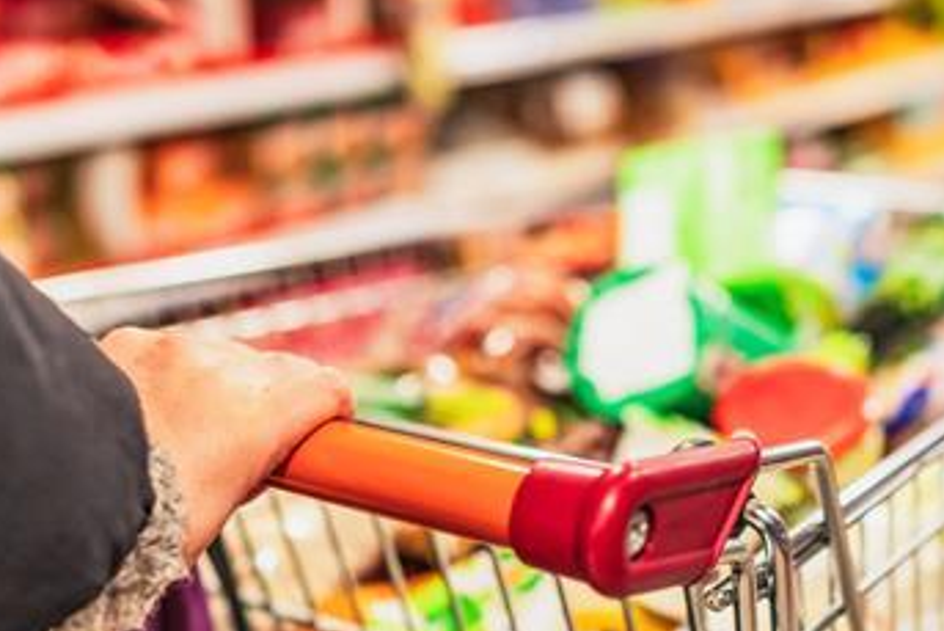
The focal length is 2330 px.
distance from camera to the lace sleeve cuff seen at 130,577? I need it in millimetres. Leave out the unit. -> 1151
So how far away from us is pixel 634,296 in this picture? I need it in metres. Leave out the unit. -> 1.857
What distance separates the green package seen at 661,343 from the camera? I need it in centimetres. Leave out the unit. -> 181.3
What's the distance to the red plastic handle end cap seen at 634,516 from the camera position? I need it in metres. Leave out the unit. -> 1.142
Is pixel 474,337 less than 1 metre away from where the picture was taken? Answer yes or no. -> no
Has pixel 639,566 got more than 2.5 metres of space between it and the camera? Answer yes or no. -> no
